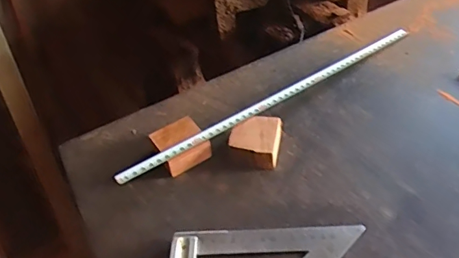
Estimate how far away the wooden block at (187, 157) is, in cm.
56.1
